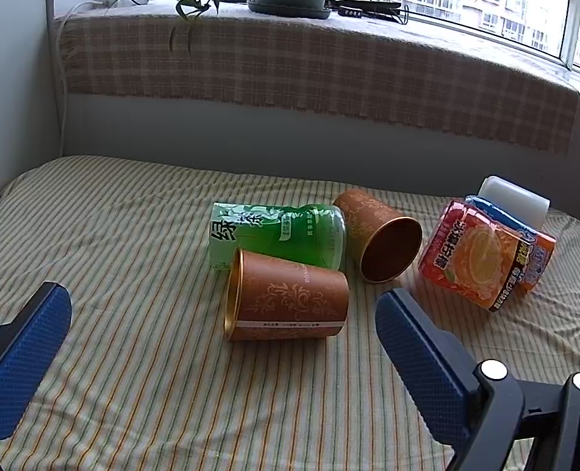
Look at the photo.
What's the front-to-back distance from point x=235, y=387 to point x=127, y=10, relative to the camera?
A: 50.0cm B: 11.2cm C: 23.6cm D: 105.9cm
C
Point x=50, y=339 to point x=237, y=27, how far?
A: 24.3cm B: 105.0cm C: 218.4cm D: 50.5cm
D
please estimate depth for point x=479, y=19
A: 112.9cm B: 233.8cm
A
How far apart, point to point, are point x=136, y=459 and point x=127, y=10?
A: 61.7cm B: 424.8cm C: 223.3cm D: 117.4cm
A
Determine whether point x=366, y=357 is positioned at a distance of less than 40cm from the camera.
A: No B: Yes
B
